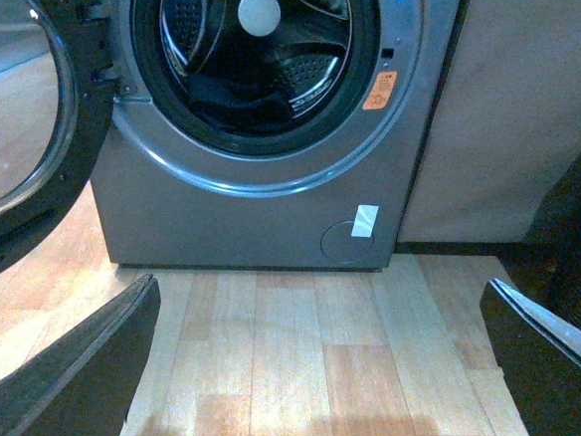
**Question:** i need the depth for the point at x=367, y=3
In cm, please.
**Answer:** 61.3

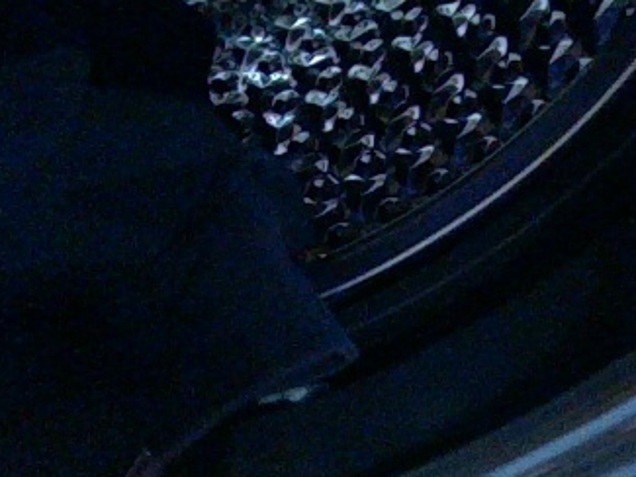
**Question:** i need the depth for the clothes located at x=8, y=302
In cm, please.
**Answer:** 24.0

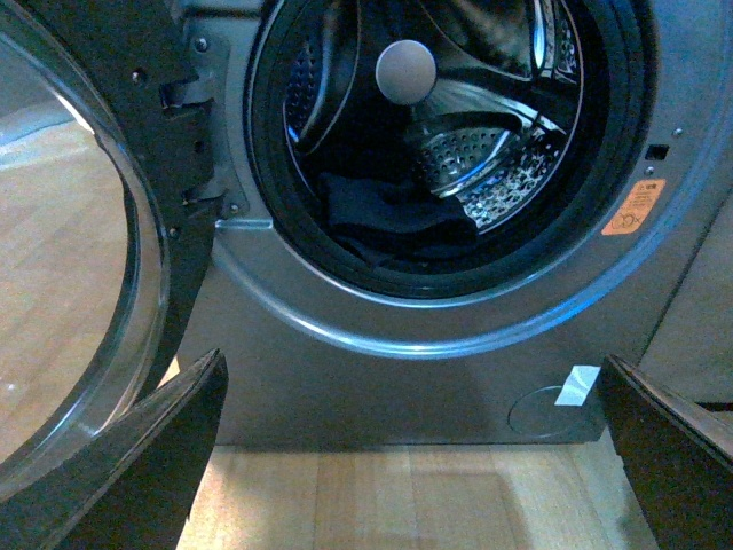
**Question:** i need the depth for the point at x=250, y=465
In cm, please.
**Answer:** 63.9

